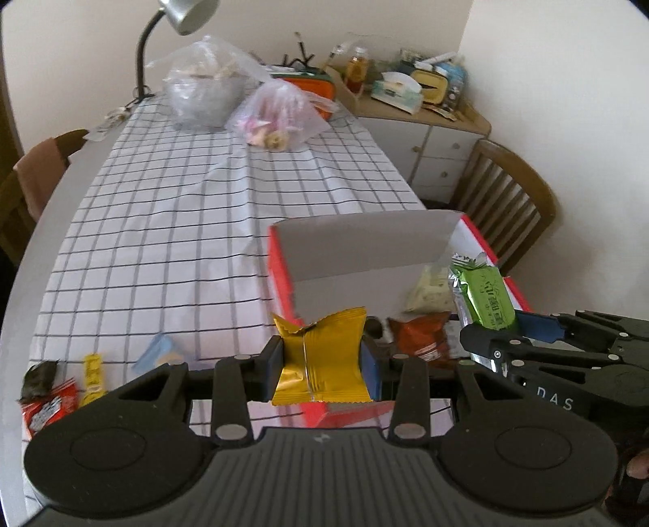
- How far apart, point to point, are point (248, 297) and the orange-brown packet located at (422, 336), in mm?
- 220 millimeters
- Tell me how far into the scene the checked tabletop located at (162, 226) sits, measured from the camera. (in mm)
- 439 millimeters
- From where this photo was taken, how far away is the yellow packet located at (324, 357), in mm?
- 145 millimeters
- Say how far the checked tabletop located at (162, 226) is from the yellow packet located at (324, 357). (in mm)
- 407 millimeters
